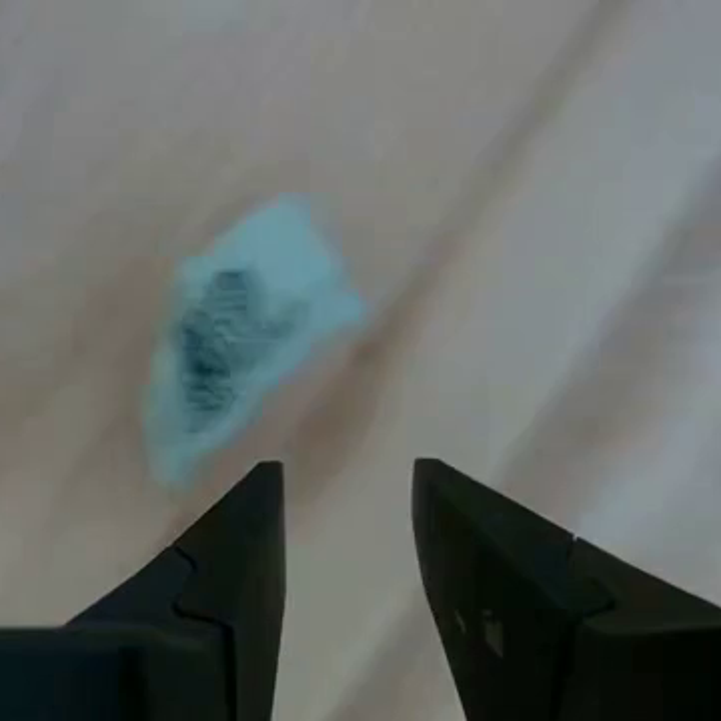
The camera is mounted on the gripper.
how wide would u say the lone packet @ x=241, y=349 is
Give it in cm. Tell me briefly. The lone packet @ x=241, y=349 is approximately 3 cm in width.
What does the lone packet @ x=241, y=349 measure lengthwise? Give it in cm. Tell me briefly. The longest visible dimension of the lone packet @ x=241, y=349 is 5 cm.
